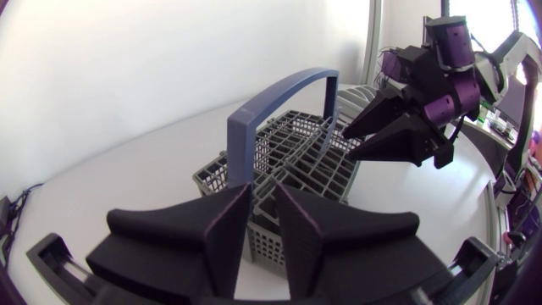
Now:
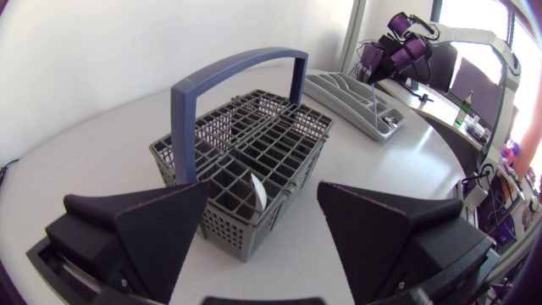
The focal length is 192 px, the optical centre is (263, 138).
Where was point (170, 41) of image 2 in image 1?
[197, 64]
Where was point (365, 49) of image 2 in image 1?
[385, 57]
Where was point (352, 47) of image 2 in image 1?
[374, 58]
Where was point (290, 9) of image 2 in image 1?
[310, 24]
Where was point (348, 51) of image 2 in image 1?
[370, 62]
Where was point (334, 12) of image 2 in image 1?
[351, 23]
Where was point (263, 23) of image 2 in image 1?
[286, 40]
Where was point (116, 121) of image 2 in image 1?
[147, 145]
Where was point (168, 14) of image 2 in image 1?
[192, 37]
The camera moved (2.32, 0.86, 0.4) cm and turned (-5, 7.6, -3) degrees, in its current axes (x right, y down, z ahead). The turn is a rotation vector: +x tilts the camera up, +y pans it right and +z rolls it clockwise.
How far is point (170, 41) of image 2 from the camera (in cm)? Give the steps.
In image 1: (197, 64)
Lens distortion: too large to triangulate
Estimated depth ≈ 49.1 cm
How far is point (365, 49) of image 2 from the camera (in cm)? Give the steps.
In image 1: (385, 57)
Lens distortion: too large to triangulate
Estimated depth ≈ 125.5 cm
